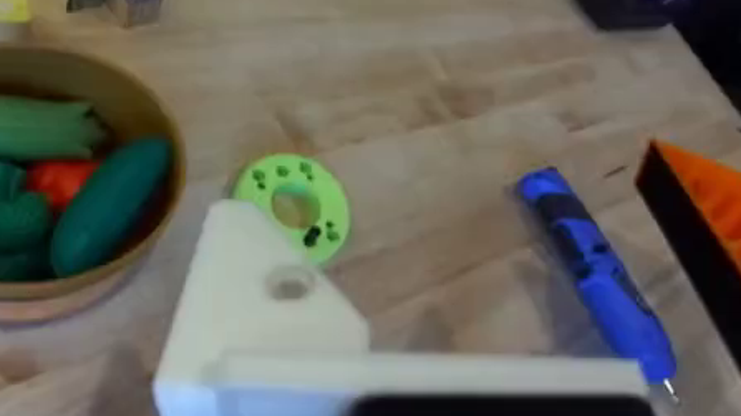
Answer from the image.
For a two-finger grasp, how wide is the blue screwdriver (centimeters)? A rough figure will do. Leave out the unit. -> 5
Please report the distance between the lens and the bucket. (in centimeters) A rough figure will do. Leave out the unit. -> 27
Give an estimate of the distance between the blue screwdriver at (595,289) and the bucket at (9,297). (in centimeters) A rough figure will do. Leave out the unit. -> 44
